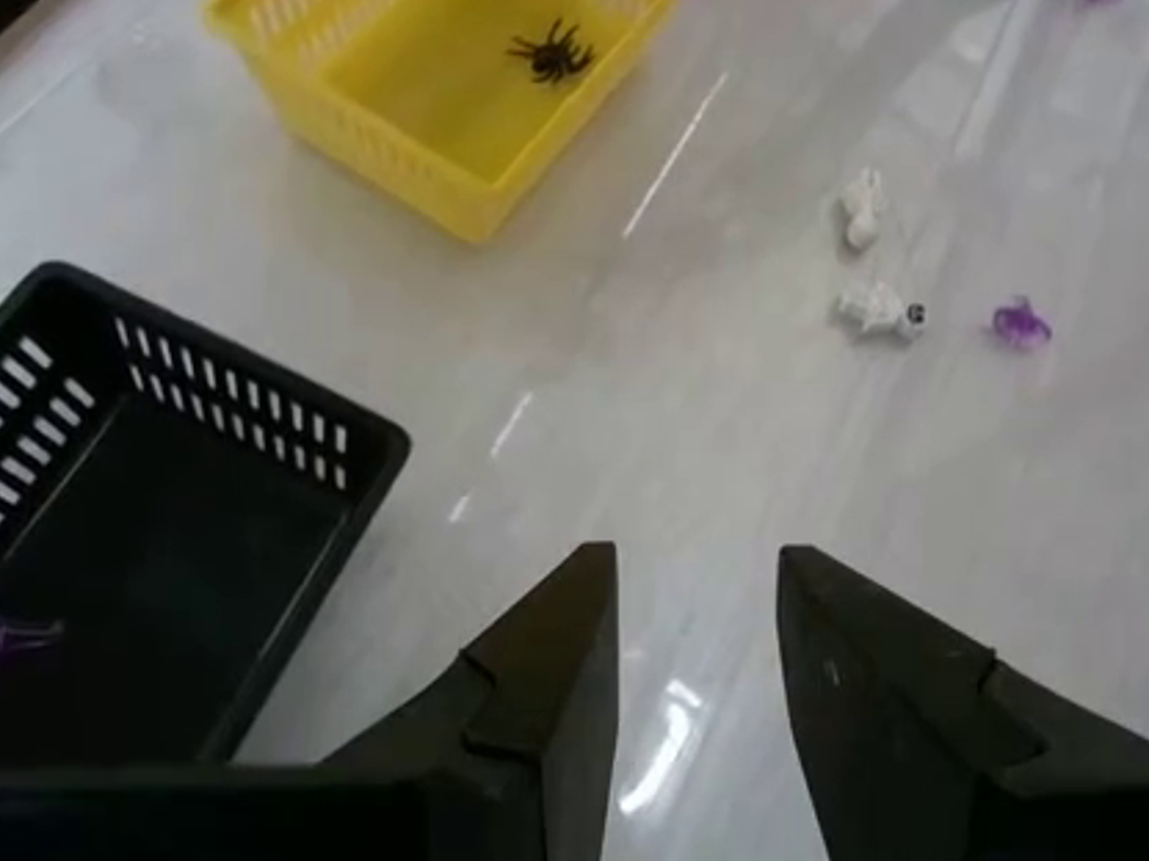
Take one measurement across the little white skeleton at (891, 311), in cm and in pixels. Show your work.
Actual size ~ 3.4 cm
Endpoints: (835, 304), (923, 315)
Size in pixels = sqrt((923 - 835)**2 + (315 - 304)**2) = 89 px
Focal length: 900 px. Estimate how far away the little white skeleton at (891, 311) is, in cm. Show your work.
Distance = focal length * actual size / size in pixels = 900 * 3.4 / 89 = 34.4 cm
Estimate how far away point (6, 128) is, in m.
0.31
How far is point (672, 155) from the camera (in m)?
0.36
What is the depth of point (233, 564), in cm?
26.7
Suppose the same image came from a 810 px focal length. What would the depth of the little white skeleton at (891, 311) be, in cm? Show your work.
Distance = focal length * actual size / size in pixels = 810 * 3.4 / 89 = 30.9 cm
